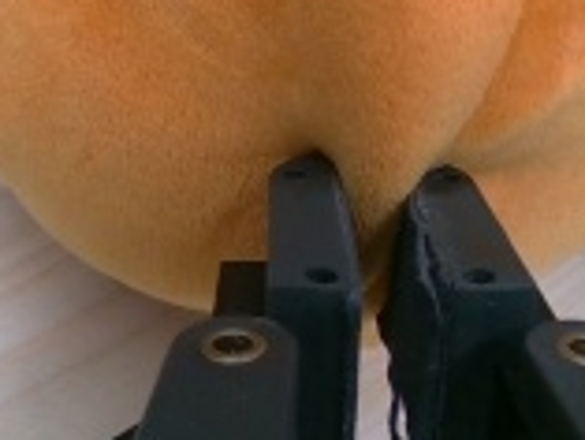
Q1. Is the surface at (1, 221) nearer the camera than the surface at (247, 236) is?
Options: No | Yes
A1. No

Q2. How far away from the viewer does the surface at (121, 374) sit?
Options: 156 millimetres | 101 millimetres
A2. 156 millimetres

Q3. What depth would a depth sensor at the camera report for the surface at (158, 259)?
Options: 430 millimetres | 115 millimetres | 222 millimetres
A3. 115 millimetres

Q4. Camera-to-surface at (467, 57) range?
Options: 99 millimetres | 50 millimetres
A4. 99 millimetres

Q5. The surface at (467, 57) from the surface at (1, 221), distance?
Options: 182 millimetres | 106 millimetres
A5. 106 millimetres

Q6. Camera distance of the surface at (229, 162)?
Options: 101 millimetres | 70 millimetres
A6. 101 millimetres

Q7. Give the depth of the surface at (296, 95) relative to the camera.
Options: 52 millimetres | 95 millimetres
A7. 95 millimetres

